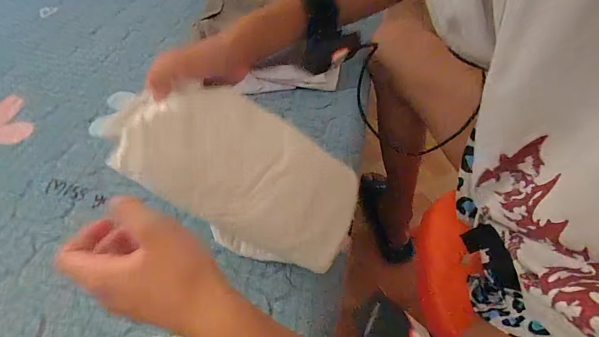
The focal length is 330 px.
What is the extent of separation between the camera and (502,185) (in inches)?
12.60

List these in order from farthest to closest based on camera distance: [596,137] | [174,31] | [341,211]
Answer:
[174,31] > [341,211] > [596,137]

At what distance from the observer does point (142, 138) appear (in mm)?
316

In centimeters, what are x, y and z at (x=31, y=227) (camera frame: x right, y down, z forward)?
(-34.0, 7.5, 41.6)

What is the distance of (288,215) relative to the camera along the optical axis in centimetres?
34.2

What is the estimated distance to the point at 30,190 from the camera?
44.9 cm

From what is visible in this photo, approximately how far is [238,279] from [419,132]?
395mm

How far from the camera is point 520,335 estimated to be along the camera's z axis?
34.2cm

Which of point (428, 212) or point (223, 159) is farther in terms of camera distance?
point (428, 212)

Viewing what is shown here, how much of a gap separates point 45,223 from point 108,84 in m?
0.27

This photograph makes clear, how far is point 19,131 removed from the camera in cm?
51.3

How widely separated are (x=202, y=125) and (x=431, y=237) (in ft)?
1.40

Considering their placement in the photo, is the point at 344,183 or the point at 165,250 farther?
the point at 344,183

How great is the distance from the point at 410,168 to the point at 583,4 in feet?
1.27

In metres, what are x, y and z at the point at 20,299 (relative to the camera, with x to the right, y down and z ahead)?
(-0.309, 0.145, 0.363)

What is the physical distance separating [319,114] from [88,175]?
0.36 metres

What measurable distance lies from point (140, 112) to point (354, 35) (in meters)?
0.28

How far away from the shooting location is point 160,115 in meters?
0.32

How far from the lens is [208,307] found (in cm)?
19.5

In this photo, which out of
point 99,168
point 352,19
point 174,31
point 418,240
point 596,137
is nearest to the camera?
point 596,137

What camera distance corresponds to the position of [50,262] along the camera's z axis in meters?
0.39

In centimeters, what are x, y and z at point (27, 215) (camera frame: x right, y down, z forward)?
(-35.4, 6.2, 42.6)
